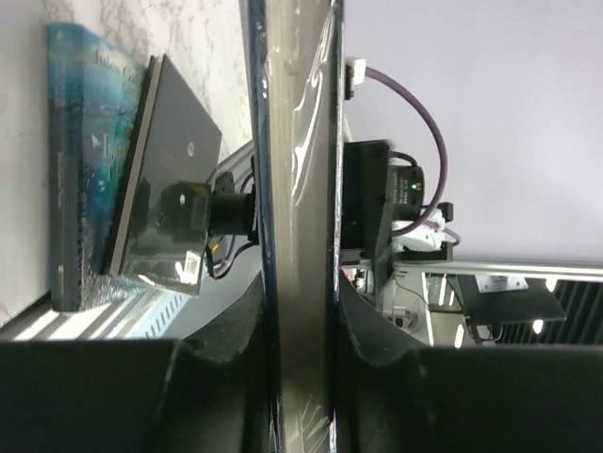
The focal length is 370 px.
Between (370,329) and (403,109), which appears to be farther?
(403,109)

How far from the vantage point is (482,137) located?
0.721 meters

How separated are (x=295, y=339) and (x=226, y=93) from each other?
0.589m

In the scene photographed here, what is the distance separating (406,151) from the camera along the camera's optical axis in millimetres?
754

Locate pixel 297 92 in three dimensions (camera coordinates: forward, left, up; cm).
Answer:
(7.4, 0.2, 2.7)

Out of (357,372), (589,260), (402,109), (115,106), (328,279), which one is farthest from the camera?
(589,260)

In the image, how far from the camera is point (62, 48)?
0.269 m

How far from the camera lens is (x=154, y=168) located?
341 mm

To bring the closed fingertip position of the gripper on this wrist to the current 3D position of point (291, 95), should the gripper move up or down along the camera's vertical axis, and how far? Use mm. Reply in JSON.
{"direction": "up", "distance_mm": 45}

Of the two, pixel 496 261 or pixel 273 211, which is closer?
pixel 273 211

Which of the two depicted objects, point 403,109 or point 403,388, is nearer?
point 403,388

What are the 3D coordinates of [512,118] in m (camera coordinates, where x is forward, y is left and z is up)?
(0.698, -0.392, 0.209)

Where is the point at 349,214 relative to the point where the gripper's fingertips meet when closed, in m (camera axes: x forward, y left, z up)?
(0.138, -0.034, 0.029)

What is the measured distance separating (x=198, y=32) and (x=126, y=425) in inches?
22.23

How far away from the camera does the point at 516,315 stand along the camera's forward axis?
89.1 cm

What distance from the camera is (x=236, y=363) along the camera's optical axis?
0.211ft

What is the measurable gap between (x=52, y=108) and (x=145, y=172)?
0.269 feet

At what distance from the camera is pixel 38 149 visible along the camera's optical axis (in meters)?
0.268

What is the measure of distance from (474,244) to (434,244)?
0.329 meters

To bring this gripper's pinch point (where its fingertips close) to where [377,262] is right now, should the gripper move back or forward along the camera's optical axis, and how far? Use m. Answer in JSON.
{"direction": "forward", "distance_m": 0.099}

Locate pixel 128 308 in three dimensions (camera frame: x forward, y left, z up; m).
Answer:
(0.374, 0.182, -0.082)

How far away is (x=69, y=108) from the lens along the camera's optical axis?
0.271 metres

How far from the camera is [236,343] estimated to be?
7.7 cm

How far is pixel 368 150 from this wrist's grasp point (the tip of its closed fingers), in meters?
0.148

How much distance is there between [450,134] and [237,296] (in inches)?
20.50

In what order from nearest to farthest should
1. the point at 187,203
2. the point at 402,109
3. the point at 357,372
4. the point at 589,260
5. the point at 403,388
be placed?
the point at 403,388
the point at 357,372
the point at 187,203
the point at 402,109
the point at 589,260

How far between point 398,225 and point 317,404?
0.305 m
